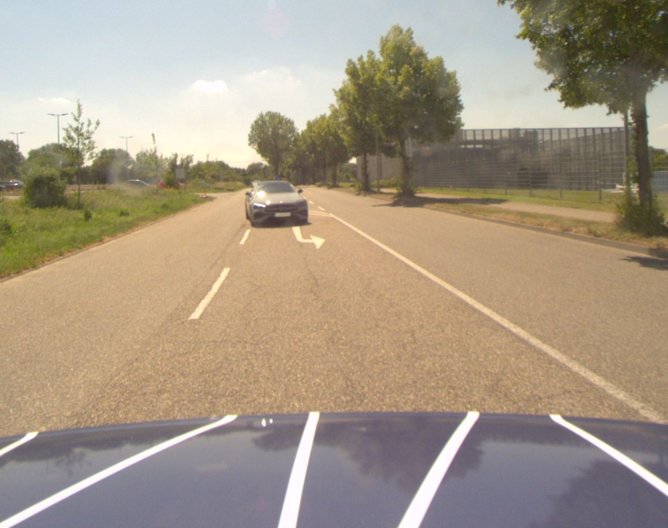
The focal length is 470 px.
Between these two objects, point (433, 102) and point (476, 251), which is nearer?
point (476, 251)

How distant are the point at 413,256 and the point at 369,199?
19.4 m

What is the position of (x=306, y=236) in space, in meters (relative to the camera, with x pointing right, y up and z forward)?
(-0.80, 0.80, 13.04)

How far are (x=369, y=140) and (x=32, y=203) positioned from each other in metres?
21.6

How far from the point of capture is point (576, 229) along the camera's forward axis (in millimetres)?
11043

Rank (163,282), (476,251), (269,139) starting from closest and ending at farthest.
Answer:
(163,282), (476,251), (269,139)

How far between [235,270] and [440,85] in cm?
1737

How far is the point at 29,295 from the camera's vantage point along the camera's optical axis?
24.3 ft

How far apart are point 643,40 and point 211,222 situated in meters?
14.2

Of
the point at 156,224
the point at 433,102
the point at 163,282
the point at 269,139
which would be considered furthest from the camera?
the point at 269,139

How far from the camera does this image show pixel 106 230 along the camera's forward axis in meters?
14.3

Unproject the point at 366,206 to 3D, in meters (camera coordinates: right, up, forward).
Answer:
(1.53, 2.89, 23.13)

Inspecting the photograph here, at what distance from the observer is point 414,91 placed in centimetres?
2464

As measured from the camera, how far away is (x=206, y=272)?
8.82m

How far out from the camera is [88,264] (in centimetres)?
1004

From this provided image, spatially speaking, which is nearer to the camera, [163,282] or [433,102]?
[163,282]

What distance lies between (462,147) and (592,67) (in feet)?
183

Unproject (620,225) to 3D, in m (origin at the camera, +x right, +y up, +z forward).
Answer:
(5.46, 0.78, 9.26)

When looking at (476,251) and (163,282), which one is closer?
(163,282)

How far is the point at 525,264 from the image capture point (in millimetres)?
8258

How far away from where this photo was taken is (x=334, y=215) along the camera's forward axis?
19.2 meters

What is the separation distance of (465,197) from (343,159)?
27.4 m

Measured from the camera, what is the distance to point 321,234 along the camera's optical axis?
13110 millimetres
